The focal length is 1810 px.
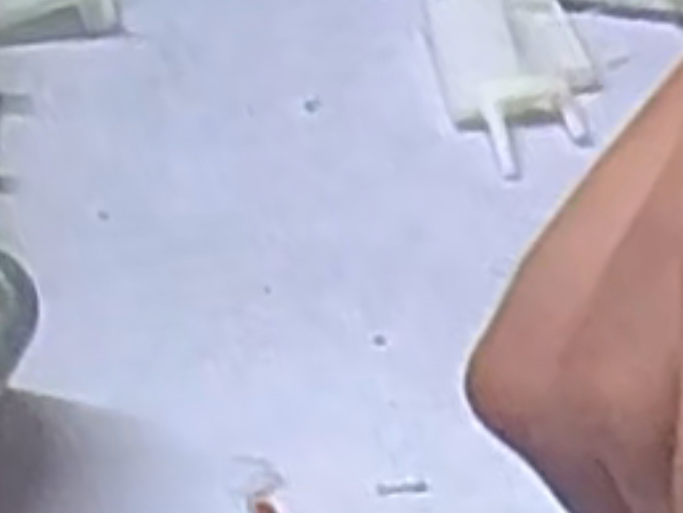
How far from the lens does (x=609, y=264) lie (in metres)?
0.197

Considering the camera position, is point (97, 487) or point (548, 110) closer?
point (97, 487)

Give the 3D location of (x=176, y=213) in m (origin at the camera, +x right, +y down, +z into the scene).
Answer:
(-0.036, -0.009, 0.392)

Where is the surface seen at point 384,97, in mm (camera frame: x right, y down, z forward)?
(10, -37, 423)

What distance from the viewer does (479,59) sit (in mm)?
422

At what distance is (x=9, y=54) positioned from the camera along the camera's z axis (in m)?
0.431

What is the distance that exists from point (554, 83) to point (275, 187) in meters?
0.071

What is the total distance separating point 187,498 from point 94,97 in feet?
0.417

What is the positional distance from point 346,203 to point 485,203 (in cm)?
3.0

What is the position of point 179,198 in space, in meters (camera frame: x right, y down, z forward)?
(-0.036, -0.013, 0.397)

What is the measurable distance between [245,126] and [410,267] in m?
0.059

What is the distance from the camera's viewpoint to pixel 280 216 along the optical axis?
1.284 ft

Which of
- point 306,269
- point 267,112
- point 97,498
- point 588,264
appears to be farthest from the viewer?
point 267,112

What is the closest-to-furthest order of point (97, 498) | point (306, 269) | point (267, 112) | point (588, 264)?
1. point (588, 264)
2. point (97, 498)
3. point (306, 269)
4. point (267, 112)

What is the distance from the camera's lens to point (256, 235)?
0.387m

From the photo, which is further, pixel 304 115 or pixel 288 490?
pixel 304 115

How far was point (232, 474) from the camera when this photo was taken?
338mm

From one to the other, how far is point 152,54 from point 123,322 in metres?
0.093

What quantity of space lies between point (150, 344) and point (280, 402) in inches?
1.23

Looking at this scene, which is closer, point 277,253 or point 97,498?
point 97,498

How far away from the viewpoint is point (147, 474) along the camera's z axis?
13.32 inches

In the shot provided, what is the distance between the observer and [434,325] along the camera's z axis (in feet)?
1.213

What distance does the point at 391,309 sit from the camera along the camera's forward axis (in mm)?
372
